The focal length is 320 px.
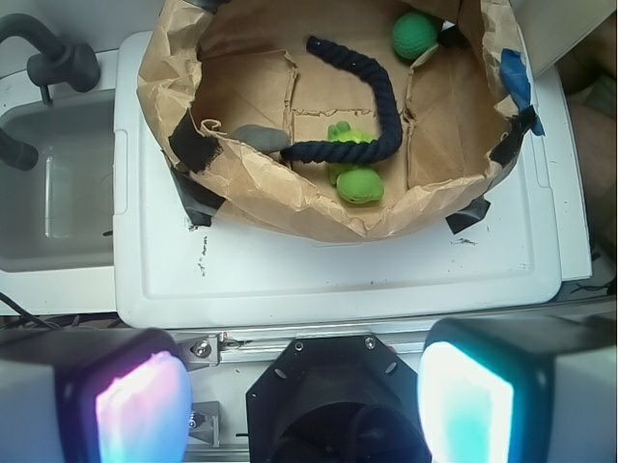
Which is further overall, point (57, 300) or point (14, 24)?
point (57, 300)

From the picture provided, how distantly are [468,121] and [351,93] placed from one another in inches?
4.34

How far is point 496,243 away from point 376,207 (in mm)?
141

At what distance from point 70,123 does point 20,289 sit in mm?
196

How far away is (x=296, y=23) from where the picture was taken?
0.29 meters

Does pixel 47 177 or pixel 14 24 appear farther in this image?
pixel 47 177

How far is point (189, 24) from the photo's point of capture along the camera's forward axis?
20.1 cm

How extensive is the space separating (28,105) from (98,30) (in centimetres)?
12.6

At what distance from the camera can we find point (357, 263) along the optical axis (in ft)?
1.03

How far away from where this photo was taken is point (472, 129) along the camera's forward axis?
28.0 cm

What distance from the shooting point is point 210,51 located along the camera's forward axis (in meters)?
0.30

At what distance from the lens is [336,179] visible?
0.27 metres

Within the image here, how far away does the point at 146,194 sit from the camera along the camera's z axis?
32.6cm

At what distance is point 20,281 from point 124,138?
0.20 metres

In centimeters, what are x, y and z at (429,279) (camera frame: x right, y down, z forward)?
(13.4, 4.3, 31.2)

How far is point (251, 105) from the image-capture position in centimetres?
29.8

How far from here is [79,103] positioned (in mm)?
342

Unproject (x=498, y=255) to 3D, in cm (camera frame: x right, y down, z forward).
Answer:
(20.8, 1.9, 31.4)

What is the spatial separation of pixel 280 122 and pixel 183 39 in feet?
0.37

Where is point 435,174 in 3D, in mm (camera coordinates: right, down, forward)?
(129, -56, 284)
